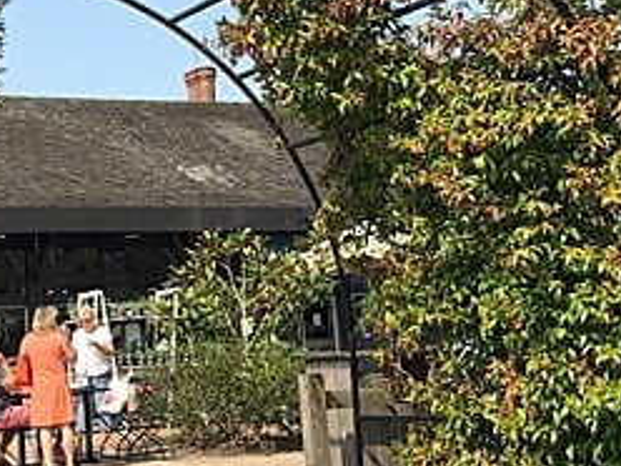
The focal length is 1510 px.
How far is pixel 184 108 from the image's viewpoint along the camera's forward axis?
30.5 m

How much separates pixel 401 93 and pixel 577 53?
3.05ft

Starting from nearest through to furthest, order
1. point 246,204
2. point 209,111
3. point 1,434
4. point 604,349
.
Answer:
point 604,349 → point 1,434 → point 246,204 → point 209,111

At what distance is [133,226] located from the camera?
77.4 feet

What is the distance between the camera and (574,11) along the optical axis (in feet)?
28.0

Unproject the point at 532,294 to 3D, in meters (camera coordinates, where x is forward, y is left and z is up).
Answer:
(8.07, -1.14, -0.32)

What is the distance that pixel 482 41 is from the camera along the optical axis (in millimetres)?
8397

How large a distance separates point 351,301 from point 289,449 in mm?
7336

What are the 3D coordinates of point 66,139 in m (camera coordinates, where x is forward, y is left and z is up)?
(26.50, 4.33, 1.67)

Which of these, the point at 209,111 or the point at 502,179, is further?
the point at 209,111

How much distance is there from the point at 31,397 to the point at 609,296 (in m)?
7.84

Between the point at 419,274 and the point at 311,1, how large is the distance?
165 cm

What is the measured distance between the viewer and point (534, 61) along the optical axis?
820cm

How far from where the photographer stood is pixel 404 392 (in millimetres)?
8849

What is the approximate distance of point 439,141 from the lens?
26.7 ft

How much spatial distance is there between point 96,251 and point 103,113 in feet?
16.6

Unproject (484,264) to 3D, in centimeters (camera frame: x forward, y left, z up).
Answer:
(828, -92, -17)

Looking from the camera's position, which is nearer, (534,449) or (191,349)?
(534,449)

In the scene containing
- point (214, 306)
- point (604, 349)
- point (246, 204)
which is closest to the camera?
point (604, 349)

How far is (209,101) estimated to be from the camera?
112ft

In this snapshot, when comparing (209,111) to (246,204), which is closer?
(246,204)

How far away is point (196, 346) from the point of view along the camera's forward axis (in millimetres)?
17028

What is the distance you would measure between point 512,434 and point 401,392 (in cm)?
94
